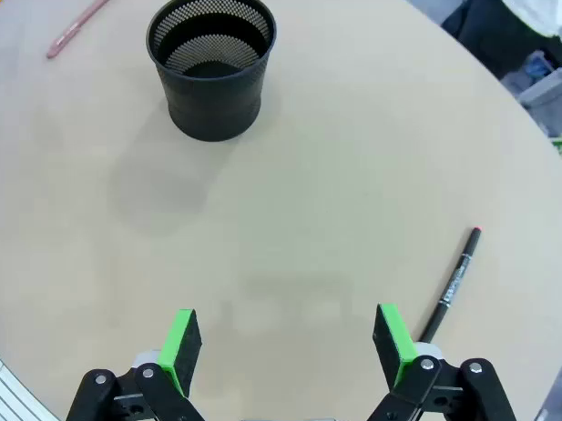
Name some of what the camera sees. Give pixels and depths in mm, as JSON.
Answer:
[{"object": "reddish-brown pen", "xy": [76, 27], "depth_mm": 273}]

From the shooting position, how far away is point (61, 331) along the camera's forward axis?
226 millimetres

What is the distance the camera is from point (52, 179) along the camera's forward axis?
24.6 centimetres

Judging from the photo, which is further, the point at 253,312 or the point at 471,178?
the point at 471,178

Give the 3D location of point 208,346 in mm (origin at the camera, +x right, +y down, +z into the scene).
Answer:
(-58, 109, 245)

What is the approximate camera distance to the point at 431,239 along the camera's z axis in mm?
290

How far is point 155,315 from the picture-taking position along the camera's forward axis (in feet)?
0.796

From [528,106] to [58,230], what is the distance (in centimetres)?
188.1

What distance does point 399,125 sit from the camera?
0.305 meters

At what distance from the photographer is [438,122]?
1.031 ft

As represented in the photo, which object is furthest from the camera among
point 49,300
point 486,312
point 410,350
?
point 486,312

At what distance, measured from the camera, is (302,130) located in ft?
0.945

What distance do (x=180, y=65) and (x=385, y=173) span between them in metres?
0.206

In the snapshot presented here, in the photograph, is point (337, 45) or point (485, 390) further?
point (337, 45)

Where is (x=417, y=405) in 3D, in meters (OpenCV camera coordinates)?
(0.036, 0.052, 0.072)

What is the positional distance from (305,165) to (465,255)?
17.9cm

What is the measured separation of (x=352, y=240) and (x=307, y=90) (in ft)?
0.474

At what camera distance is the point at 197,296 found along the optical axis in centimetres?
25.1
